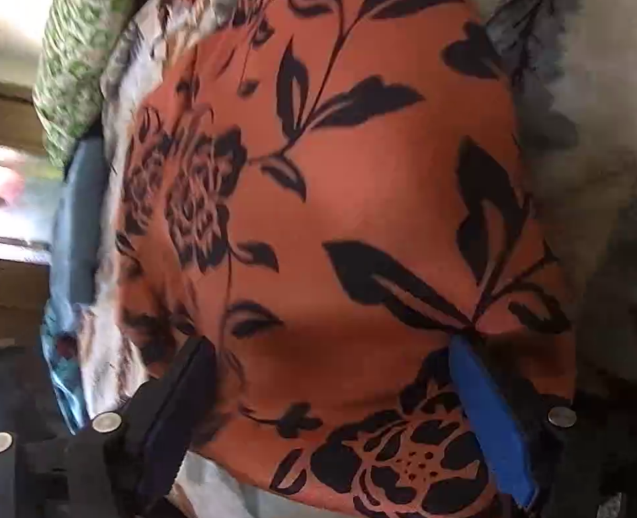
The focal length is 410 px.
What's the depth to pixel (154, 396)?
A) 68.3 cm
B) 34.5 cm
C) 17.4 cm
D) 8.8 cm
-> D
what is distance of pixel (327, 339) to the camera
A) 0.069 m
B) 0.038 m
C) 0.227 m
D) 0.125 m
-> D
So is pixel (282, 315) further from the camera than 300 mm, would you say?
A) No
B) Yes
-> A
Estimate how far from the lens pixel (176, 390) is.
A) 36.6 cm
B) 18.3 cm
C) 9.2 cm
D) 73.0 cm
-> C
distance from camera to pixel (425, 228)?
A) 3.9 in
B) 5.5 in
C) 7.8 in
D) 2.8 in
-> A
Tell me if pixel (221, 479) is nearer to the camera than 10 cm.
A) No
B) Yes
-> A
